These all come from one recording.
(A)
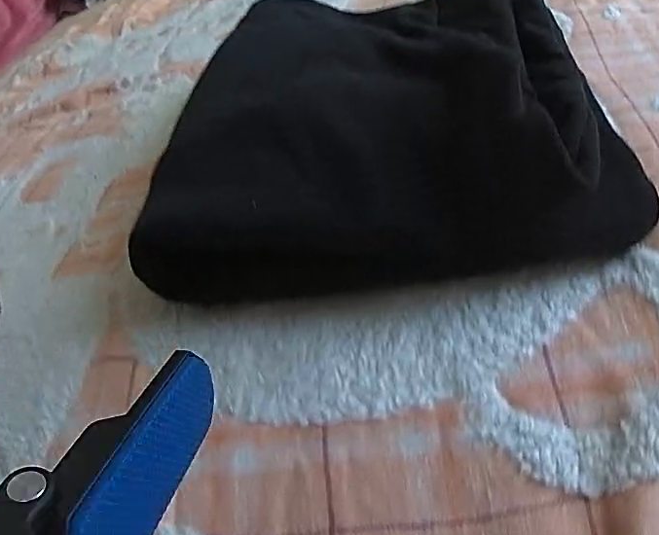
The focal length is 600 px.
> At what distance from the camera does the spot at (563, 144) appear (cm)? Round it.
19 cm
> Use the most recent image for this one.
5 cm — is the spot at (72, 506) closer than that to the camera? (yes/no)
no
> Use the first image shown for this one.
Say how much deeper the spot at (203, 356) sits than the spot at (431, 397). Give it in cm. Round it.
4 cm
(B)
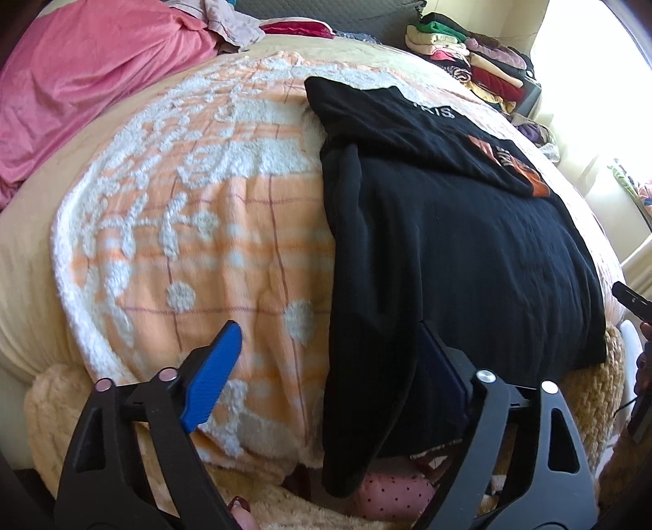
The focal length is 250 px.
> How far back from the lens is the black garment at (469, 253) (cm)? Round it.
16 cm
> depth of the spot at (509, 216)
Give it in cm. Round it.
20 cm
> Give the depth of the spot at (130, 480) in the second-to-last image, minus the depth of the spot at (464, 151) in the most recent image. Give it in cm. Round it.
-15 cm
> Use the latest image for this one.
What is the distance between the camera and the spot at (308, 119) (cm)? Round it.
26 cm
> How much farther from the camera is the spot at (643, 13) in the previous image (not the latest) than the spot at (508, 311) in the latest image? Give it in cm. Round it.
22 cm
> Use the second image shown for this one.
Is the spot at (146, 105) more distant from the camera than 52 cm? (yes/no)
no
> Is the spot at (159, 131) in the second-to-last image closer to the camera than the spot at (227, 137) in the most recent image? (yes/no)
no
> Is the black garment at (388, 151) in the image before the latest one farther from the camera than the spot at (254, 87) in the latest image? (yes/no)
no
